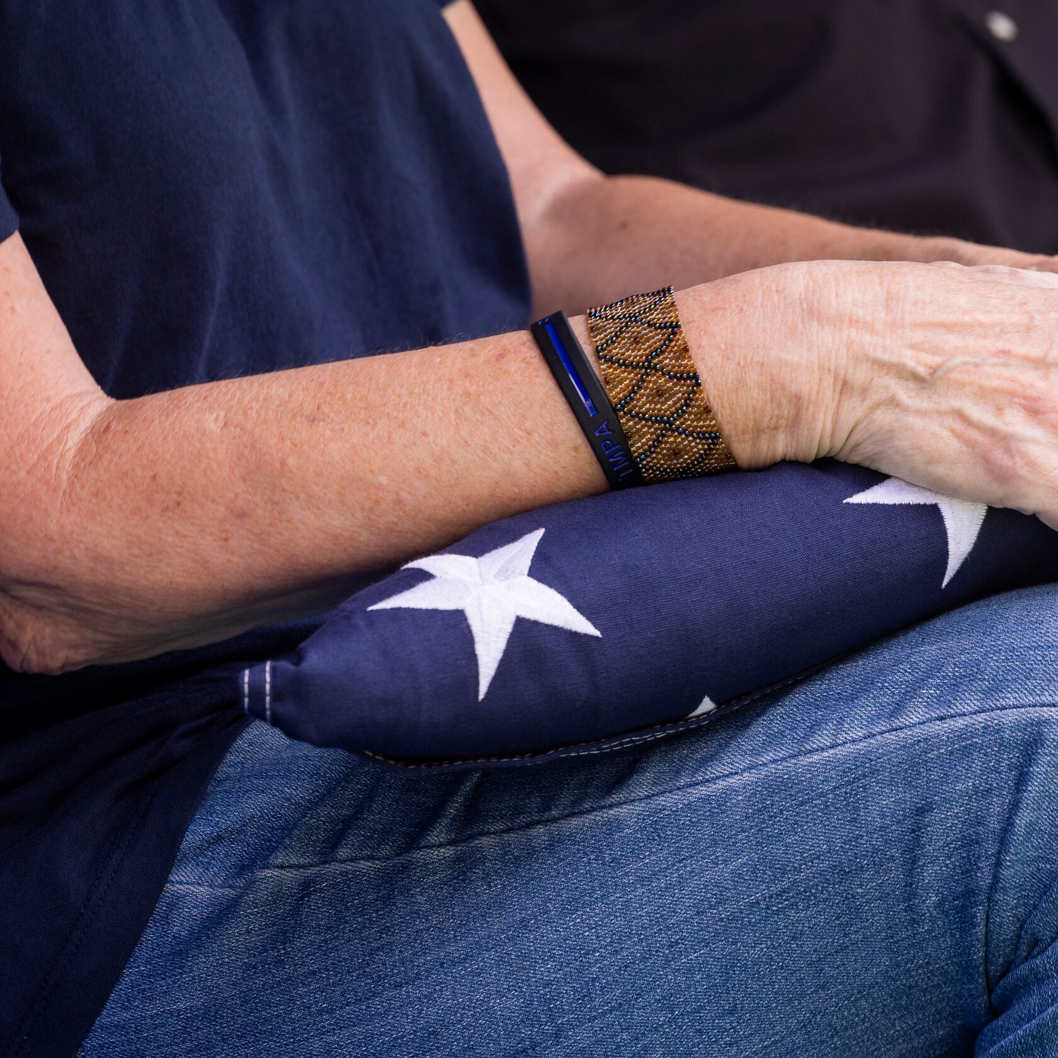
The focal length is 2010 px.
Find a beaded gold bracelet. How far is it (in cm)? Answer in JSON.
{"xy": [657, 389], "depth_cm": 69.5}
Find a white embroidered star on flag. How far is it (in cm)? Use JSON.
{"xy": [490, 598], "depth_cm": 63.5}
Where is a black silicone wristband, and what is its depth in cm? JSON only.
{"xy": [587, 399], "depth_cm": 69.2}
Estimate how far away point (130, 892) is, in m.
0.691
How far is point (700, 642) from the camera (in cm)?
64.9
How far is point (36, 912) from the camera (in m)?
0.690
